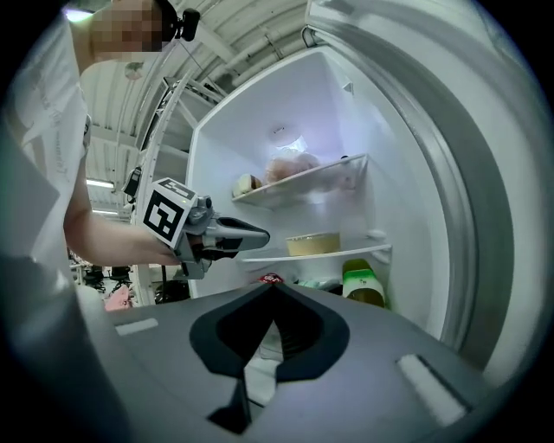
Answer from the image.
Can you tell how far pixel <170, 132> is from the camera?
63.8 centimeters
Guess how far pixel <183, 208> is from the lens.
14.1 centimeters
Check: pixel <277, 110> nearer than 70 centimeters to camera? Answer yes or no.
Yes
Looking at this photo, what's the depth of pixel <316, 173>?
31.5 centimeters
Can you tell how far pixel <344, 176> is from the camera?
35.9 centimeters
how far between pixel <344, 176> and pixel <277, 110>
28.1 centimeters
